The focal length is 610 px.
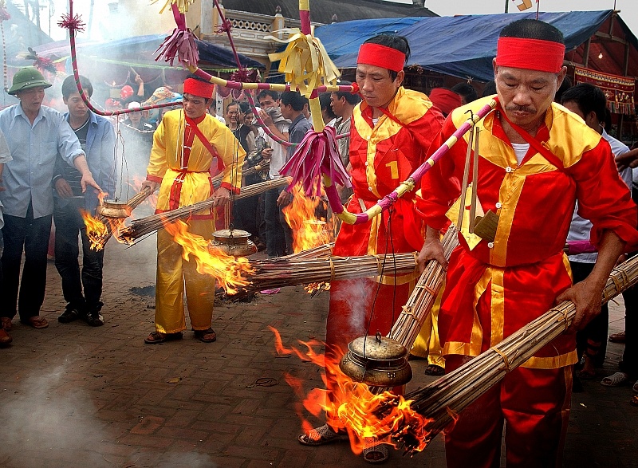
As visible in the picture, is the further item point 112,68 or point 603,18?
point 112,68

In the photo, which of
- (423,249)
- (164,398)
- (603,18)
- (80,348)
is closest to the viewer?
(423,249)

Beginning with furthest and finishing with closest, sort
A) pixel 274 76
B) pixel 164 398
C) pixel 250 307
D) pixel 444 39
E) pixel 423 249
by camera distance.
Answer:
1. pixel 274 76
2. pixel 444 39
3. pixel 250 307
4. pixel 164 398
5. pixel 423 249

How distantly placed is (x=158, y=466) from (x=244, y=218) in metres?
6.55

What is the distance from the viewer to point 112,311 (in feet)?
19.5

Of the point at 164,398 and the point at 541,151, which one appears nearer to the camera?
the point at 541,151

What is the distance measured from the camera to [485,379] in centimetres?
211

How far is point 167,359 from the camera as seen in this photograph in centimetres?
470

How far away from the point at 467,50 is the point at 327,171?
760cm

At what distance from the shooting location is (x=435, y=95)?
230 inches

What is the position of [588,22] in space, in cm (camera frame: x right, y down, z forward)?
(359, -282, 810)

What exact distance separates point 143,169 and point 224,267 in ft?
24.1

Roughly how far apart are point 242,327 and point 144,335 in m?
0.86

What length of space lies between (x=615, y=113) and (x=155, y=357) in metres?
8.83

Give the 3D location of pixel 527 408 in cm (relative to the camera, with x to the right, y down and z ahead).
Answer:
(81, 68, 235)

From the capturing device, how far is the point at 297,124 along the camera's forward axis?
723 centimetres

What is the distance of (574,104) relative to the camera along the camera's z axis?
13.0 feet

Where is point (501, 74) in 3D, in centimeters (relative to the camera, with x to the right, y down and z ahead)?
(68, -60, 227)

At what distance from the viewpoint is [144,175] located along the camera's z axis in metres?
9.74

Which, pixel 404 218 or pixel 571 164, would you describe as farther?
pixel 404 218

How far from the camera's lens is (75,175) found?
217 inches

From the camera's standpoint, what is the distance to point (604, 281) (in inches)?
91.8

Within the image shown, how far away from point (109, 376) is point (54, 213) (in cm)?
191
